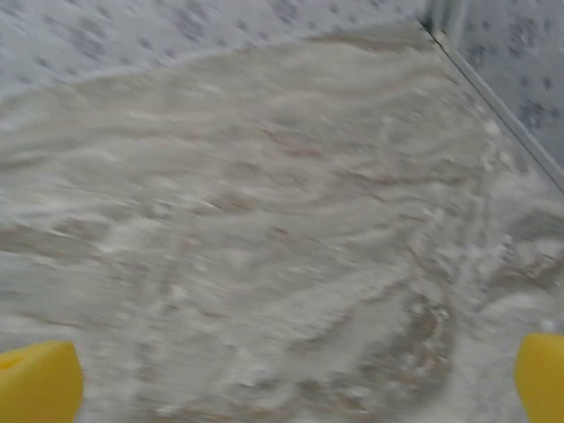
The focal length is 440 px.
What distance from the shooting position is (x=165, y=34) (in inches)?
19.99

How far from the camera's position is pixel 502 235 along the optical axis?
341 millimetres

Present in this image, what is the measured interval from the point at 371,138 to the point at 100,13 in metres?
0.322

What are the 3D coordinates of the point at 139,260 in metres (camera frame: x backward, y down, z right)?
(-0.351, 0.038, -0.112)

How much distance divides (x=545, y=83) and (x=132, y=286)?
430 millimetres

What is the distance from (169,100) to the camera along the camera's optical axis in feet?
1.534

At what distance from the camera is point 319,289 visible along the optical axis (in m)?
0.325

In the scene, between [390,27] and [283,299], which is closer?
[283,299]

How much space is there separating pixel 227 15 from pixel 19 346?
39.4 cm

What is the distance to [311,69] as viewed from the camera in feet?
1.588

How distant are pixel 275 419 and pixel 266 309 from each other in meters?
0.072

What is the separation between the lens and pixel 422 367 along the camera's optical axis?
28.7 cm

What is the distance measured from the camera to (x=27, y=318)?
1.074 feet

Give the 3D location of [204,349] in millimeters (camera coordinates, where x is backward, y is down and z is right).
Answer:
(-304, 93, -52)

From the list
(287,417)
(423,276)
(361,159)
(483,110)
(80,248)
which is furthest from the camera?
(483,110)

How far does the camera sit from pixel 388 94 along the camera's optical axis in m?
0.450

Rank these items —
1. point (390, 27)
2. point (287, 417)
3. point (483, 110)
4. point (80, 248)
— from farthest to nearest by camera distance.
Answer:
1. point (390, 27)
2. point (483, 110)
3. point (80, 248)
4. point (287, 417)

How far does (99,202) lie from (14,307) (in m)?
0.104

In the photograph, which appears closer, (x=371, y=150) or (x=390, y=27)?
(x=371, y=150)

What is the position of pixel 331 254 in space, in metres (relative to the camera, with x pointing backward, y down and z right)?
(-0.342, 0.033, 0.038)

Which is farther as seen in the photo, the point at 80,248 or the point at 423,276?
the point at 80,248

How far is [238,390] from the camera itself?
28.7 centimetres
